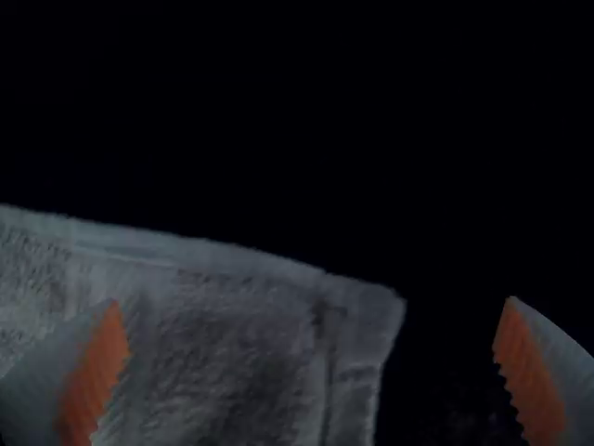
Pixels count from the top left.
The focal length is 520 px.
How far into the scene is pixel 9,357, counting from the camera, in centimetres?
About 11.4 cm.

Could you tell me how far apart pixel 174,432 and pixel 316,422 really are, in centimetres?
About 3.7 cm.

Measure the straight-line distance from pixel 251,376 to pixel 302,353. (in centimetres)
About 1.4 cm.

